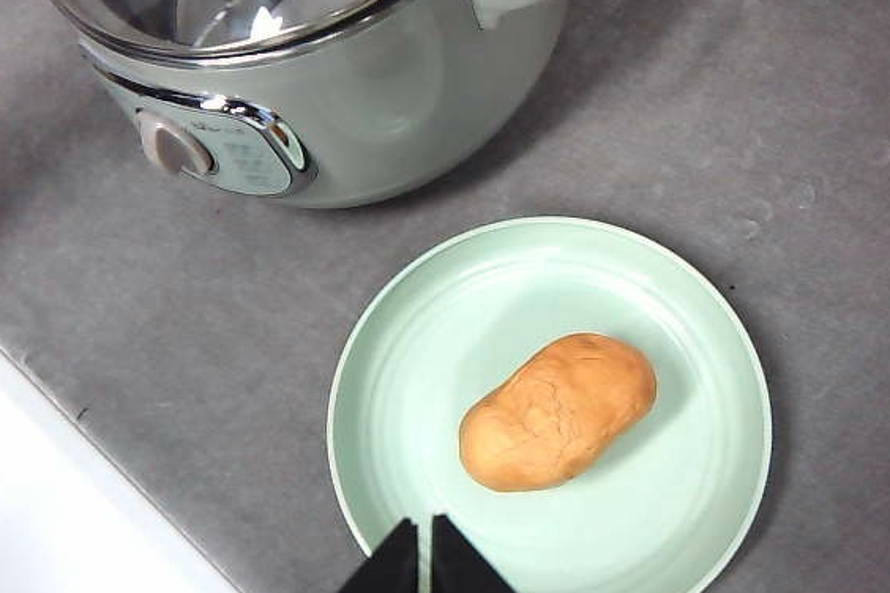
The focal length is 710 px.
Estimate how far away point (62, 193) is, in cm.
45.6
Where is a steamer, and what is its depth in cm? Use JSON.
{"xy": [379, 122], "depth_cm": 32.0}
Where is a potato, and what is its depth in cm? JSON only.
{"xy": [559, 410], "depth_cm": 29.5}
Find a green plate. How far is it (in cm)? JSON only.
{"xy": [693, 309], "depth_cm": 33.3}
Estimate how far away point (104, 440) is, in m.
0.401
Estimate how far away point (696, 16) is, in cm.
39.2
